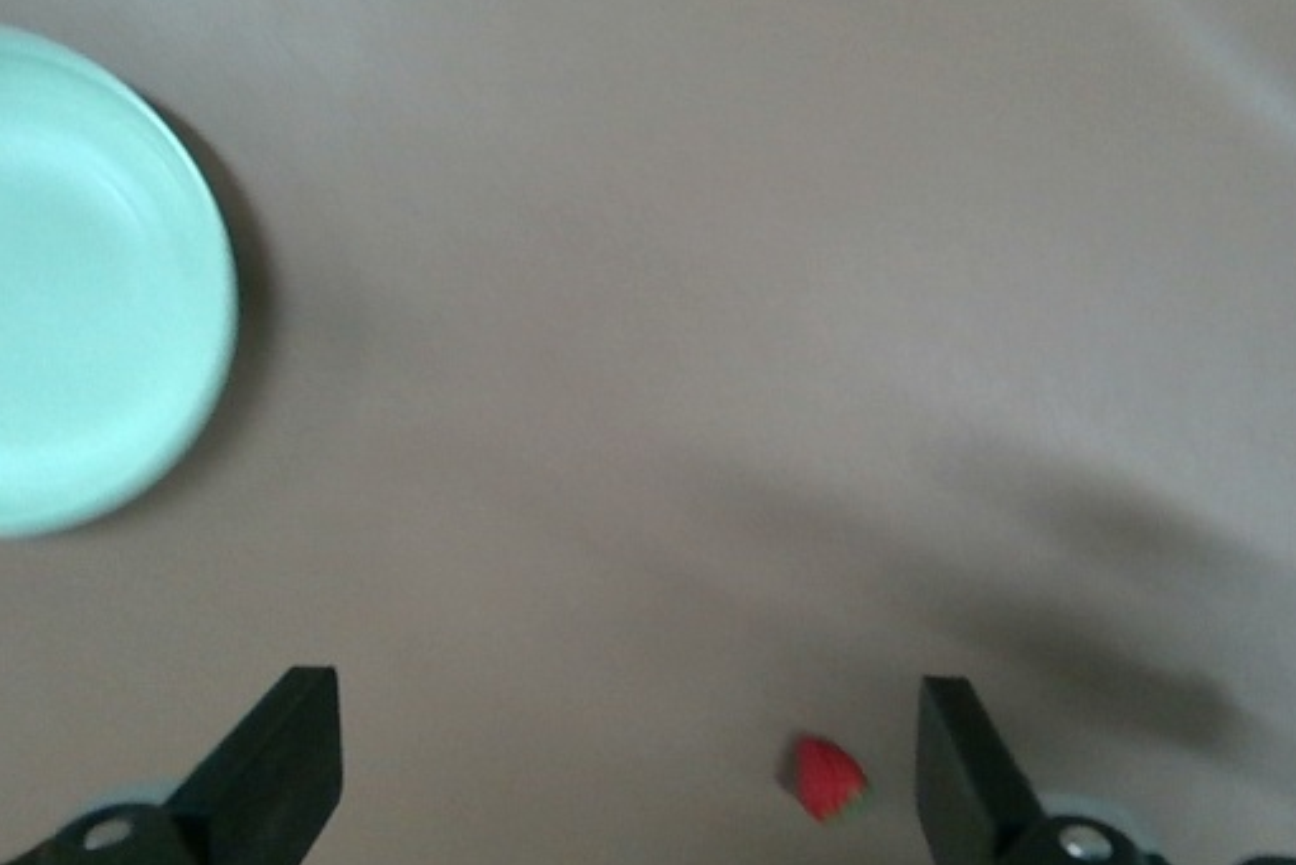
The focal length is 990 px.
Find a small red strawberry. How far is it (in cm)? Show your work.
Location: (828, 780)
Edge pixels: (794, 749), (854, 808)
Size in pixels = sqrt((854 - 794)**2 + (808 - 749)**2) = 84 px
Real size ~ 3.6 cm
Depth = focal length * real size / size in pixels = 990 * 3.6 / 84 = 42.4 cm
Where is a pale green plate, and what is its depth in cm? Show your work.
Location: (51, 244)
Edge pixels: (54, 44), (54, 526)
Size in pixels = 526 - 44 = 482 px
Real size ~ 19.2 cm
Depth = focal length * real size / size in pixels = 990 * 19.2 / 482 = 39.4 cm
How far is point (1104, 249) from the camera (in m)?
0.443
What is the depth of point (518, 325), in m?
0.426
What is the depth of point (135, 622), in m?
0.424
